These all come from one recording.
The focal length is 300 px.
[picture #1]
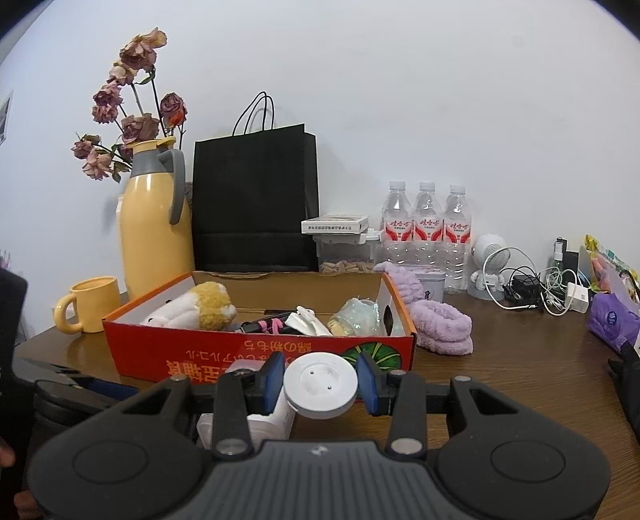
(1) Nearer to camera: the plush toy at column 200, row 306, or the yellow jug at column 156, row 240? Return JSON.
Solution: {"result": "plush toy"}
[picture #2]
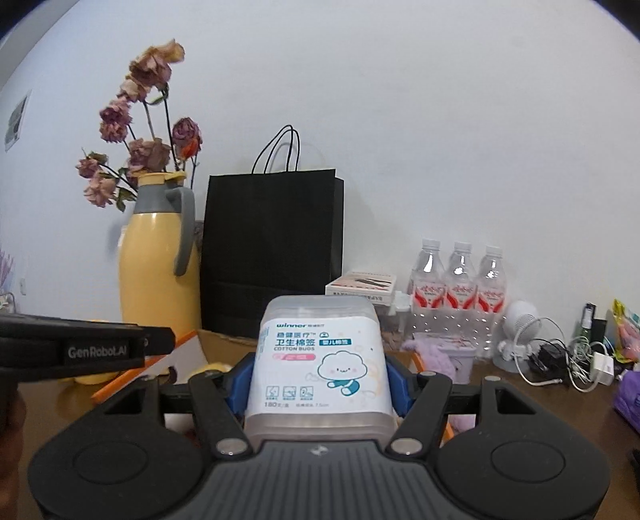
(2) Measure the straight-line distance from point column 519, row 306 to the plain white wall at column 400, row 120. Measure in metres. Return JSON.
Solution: {"result_m": 0.43}
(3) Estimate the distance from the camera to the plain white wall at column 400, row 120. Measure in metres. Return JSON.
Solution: {"result_m": 0.51}
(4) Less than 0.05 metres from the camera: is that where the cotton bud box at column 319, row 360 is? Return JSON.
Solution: {"result": false}
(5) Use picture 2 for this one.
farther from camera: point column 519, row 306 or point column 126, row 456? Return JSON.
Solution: {"result": "point column 519, row 306"}
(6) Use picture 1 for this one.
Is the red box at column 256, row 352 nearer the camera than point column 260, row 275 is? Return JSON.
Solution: {"result": true}
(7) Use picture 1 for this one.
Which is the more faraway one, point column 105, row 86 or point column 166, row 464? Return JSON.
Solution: {"result": "point column 105, row 86"}
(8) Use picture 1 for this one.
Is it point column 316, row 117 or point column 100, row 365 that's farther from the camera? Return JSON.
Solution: {"result": "point column 316, row 117"}
